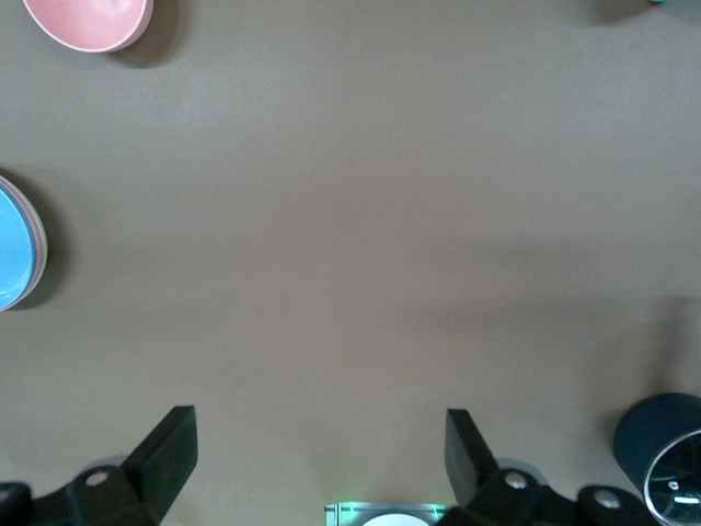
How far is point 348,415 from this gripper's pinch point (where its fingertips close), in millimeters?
483

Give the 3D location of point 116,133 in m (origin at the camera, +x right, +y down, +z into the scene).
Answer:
(-0.297, -0.165, 0.527)

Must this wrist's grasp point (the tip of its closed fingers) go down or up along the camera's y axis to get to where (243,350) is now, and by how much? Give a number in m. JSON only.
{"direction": "down", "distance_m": 0.061}

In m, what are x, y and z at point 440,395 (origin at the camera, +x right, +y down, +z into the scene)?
(0.125, 0.187, 0.606)

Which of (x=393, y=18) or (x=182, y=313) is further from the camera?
(x=182, y=313)

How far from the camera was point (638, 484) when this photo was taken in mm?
555

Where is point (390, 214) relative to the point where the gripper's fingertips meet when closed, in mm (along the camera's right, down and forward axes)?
(58, -124, 377)

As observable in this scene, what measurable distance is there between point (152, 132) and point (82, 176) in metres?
0.114

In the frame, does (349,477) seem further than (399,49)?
Yes

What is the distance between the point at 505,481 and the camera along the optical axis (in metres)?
0.104

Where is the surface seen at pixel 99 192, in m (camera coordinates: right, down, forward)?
(-0.330, -0.094, 0.546)

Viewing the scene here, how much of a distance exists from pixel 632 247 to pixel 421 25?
0.384m

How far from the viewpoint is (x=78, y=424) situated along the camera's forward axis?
0.638m

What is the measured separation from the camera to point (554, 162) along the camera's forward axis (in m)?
0.520

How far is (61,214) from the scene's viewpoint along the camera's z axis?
0.555 m

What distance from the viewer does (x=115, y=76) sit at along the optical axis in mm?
510

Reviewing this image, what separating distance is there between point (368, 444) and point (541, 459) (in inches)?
10.24

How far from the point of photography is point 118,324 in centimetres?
59.4

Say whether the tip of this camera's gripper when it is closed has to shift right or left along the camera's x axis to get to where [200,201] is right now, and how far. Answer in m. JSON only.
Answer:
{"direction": "left", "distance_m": 0.185}

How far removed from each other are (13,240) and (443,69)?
1.909ft

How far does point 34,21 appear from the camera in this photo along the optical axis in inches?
19.58

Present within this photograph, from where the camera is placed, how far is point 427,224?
1.783ft

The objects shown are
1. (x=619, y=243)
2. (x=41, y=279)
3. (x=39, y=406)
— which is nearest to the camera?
(x=619, y=243)

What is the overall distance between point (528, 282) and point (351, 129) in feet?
0.995

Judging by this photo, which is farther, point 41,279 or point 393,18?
point 41,279

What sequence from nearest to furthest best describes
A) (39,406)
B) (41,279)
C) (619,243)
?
1. (619,243)
2. (41,279)
3. (39,406)

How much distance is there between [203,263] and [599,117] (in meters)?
0.530
